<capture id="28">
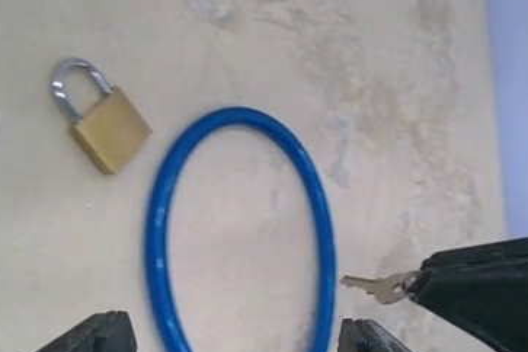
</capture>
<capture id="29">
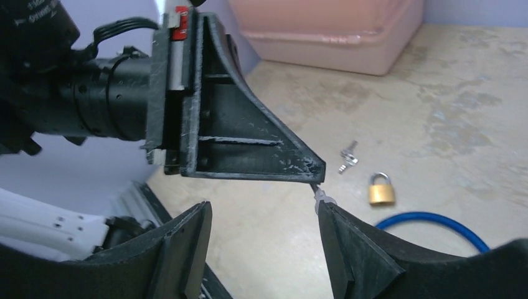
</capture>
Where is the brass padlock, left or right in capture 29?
Right
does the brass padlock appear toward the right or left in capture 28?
Left
